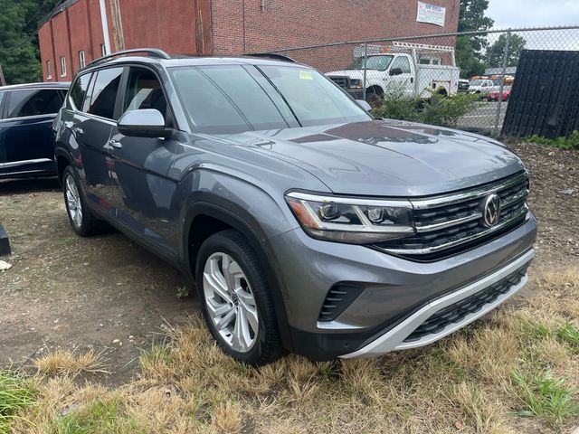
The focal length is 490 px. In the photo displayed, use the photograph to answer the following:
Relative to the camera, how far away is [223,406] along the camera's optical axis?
2469 millimetres

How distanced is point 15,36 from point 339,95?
45.1m

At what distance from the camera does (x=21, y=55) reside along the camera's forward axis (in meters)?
40.7

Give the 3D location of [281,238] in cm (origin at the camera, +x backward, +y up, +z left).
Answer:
(-228, -10, 4)

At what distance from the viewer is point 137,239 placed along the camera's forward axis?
3.74 m

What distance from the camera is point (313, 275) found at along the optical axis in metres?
2.20

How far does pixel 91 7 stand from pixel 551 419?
29.8 metres

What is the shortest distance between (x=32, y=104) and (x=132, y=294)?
513 centimetres

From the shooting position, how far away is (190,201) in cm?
289

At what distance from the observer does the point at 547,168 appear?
673 cm

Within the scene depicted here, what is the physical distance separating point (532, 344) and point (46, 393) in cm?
277

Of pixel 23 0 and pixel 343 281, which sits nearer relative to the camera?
pixel 343 281

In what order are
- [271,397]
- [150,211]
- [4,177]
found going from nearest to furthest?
[271,397] → [150,211] → [4,177]

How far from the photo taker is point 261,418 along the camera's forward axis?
8.02 feet

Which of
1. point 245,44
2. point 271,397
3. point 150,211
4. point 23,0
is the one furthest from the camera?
point 23,0

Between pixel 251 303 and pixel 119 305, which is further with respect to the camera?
pixel 119 305

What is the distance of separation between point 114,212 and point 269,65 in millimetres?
1760

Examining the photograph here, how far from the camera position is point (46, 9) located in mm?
45406

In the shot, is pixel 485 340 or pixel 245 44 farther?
pixel 245 44

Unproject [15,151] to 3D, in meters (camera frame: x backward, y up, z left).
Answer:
(-7.39, 0.98, 4.10)

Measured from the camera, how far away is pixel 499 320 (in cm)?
323

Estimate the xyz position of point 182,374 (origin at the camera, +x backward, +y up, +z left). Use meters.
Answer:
(-2.76, -0.89, 0.60)

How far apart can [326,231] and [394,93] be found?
24.6ft
